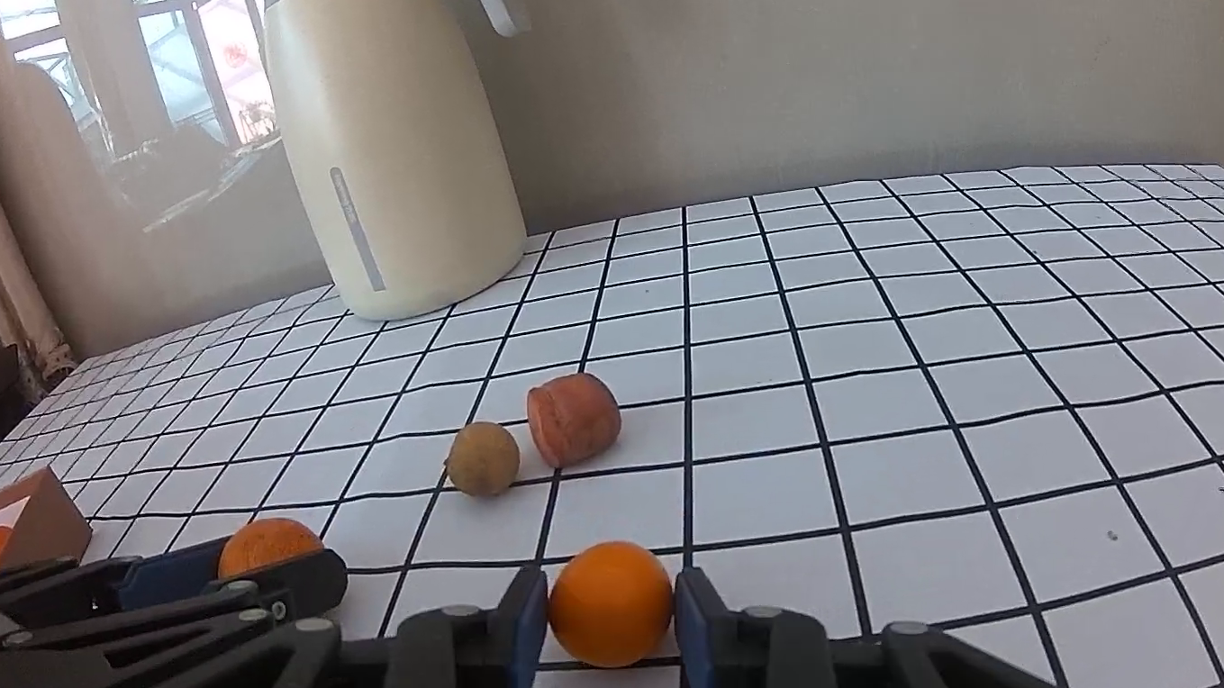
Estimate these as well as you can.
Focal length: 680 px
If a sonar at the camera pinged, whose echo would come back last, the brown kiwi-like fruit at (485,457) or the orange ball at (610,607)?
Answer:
the brown kiwi-like fruit
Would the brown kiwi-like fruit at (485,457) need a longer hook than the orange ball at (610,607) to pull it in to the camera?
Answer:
yes
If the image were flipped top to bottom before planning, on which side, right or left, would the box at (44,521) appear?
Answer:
left
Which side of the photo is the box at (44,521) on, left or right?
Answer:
left
